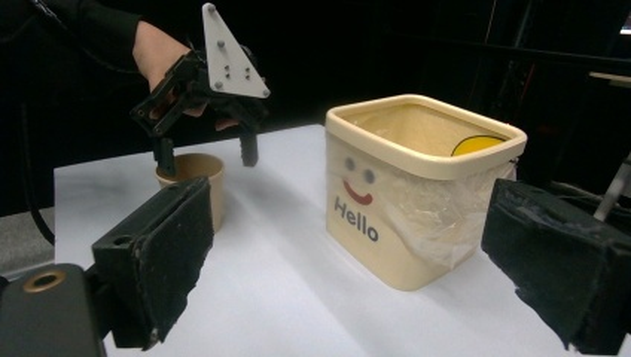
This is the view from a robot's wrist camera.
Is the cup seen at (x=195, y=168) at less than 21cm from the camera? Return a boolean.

false

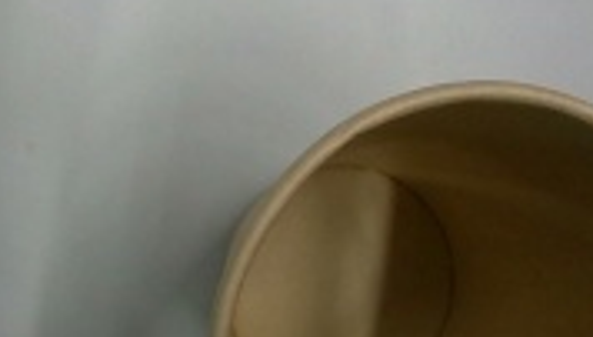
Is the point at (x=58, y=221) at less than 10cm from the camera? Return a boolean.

false

